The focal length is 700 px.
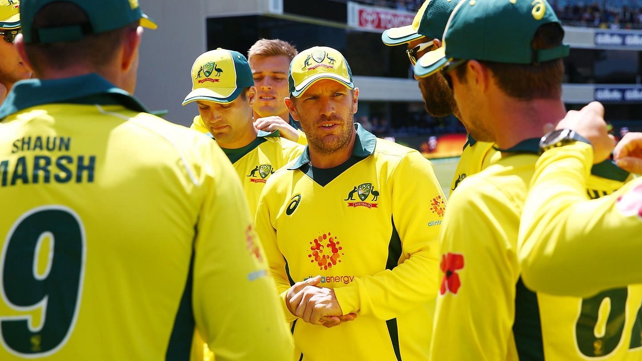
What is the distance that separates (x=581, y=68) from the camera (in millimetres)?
41540

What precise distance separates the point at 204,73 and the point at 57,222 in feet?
10.0

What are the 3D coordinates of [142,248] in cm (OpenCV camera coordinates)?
(-41, 16, 161)

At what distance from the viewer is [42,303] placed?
1601 mm

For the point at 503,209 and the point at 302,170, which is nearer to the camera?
the point at 503,209

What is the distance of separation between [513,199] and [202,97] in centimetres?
297

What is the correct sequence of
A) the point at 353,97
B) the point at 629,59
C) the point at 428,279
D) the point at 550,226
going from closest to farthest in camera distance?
the point at 550,226 → the point at 428,279 → the point at 353,97 → the point at 629,59

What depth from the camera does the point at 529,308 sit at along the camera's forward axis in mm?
1745

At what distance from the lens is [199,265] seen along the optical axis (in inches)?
64.9

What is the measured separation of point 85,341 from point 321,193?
178 centimetres

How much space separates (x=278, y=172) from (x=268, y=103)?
7.02 feet

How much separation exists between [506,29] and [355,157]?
1.66m

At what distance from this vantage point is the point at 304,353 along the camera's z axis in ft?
10.5

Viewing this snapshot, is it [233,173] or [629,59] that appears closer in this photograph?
[233,173]

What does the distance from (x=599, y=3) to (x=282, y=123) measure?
4396cm

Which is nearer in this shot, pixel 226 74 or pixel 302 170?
pixel 302 170

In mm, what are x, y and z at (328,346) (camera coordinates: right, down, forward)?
(35, 745, 3141)

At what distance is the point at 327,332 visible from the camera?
3150 mm

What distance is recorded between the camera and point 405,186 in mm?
3177

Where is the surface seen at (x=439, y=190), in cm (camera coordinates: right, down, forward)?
(55, 5, 326)

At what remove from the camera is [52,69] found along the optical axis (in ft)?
5.62

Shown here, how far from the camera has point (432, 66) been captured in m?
1.92

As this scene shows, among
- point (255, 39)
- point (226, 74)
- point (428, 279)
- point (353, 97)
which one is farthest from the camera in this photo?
point (255, 39)
